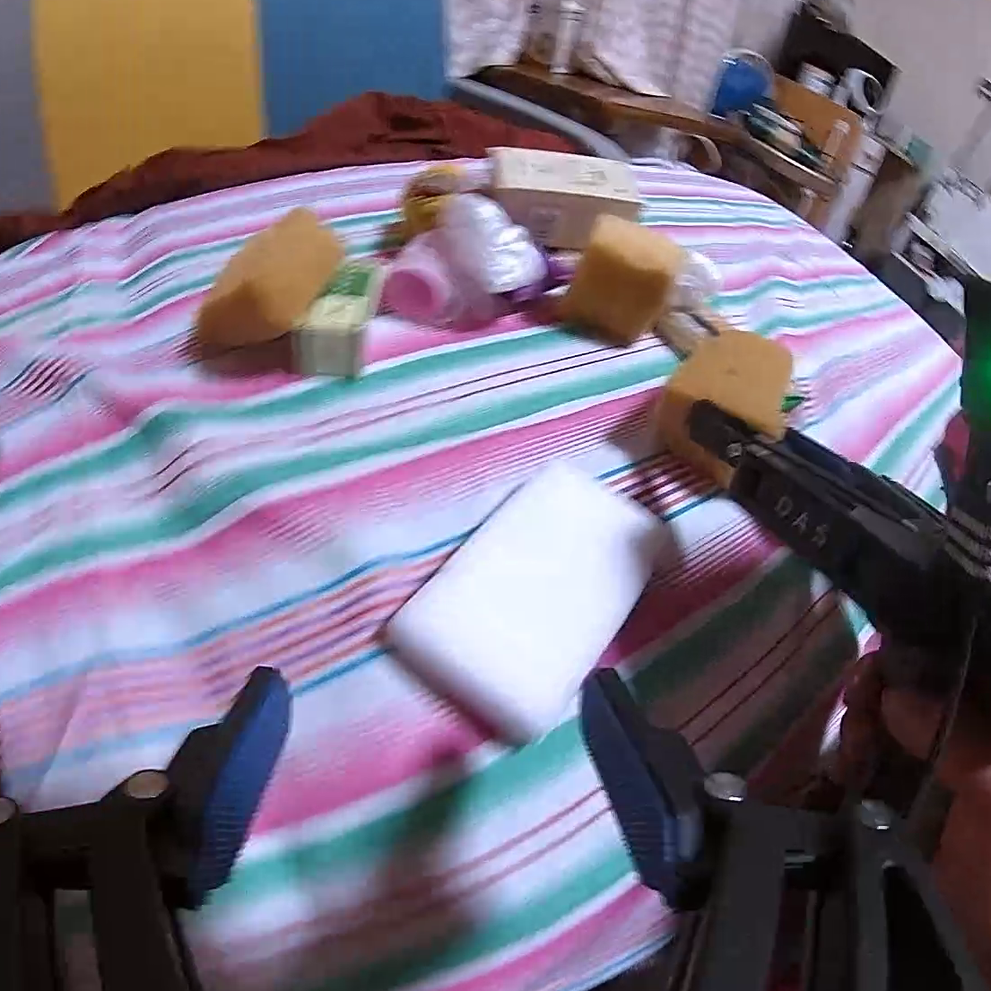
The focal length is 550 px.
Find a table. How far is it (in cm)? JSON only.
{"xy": [88, 475], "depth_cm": 20.8}
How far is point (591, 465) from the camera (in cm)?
23.7
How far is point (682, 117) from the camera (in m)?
0.88
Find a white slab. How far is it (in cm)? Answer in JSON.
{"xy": [536, 592], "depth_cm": 18.2}
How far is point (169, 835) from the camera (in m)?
0.07
